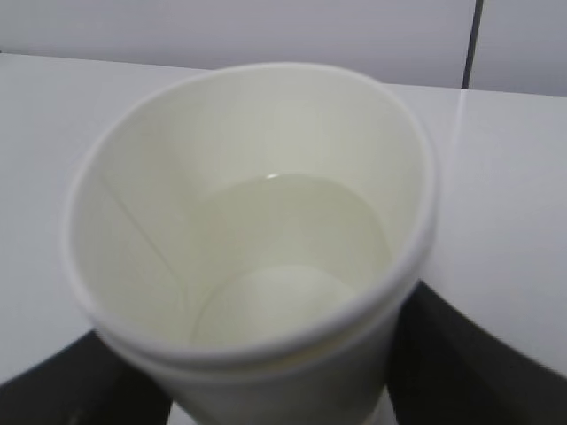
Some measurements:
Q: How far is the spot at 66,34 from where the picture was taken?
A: The spot at 66,34 appears at a camera distance of 36.7 cm.
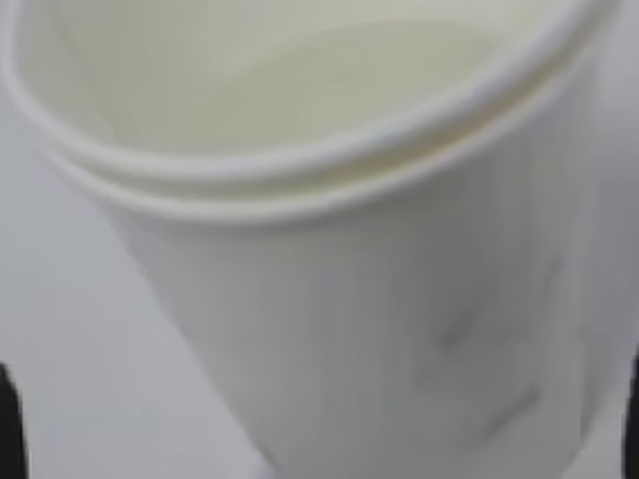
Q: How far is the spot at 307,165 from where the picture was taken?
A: The spot at 307,165 appears at a camera distance of 10.6 cm.
